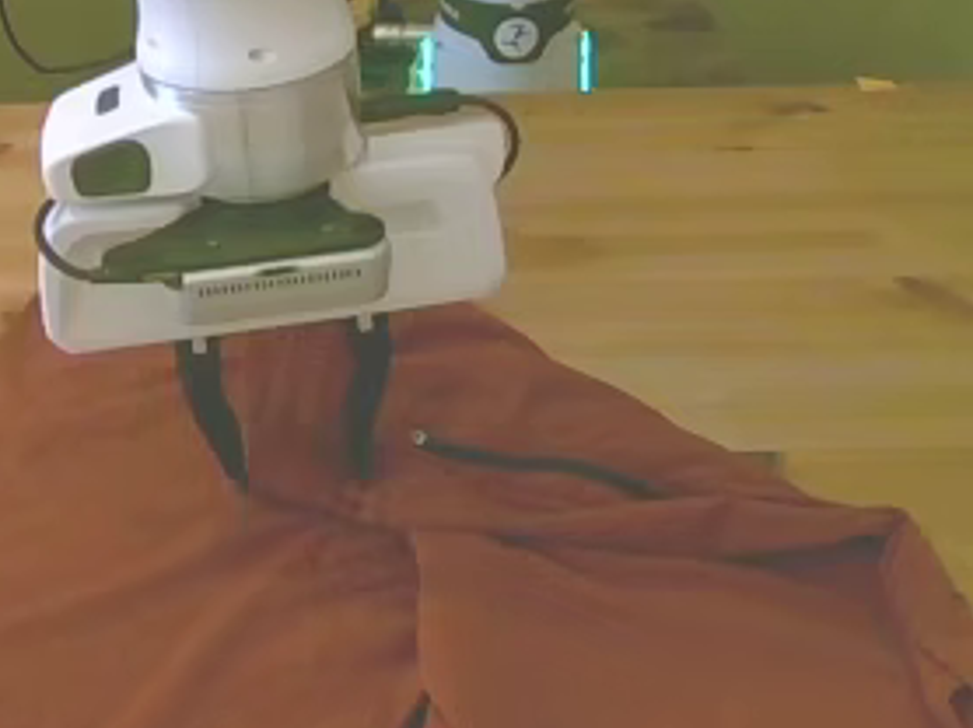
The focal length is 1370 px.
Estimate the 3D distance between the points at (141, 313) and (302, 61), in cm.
14.1
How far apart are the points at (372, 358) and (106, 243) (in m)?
0.134
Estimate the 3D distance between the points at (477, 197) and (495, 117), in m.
0.034
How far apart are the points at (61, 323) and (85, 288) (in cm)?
2.0
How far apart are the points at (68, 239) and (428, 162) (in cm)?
15.1
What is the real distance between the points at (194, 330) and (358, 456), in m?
0.107
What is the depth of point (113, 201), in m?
0.549
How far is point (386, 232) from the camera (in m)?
0.579
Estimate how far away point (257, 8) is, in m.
0.500
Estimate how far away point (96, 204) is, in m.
0.549
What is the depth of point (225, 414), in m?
0.625
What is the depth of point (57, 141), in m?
0.547
